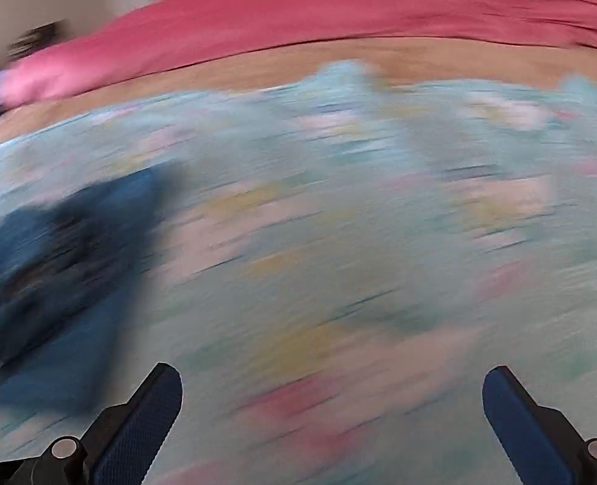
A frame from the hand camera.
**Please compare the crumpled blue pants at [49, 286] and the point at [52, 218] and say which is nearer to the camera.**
The crumpled blue pants at [49, 286] is in front.

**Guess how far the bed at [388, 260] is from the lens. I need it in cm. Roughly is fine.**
22 cm, roughly.

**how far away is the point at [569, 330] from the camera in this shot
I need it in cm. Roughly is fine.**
It's 16 cm away.

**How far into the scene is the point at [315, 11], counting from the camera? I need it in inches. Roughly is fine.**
Approximately 25 in.

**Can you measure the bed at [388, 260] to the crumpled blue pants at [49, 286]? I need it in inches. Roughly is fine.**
It comes to 9 in.

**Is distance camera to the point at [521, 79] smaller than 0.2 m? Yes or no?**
No.

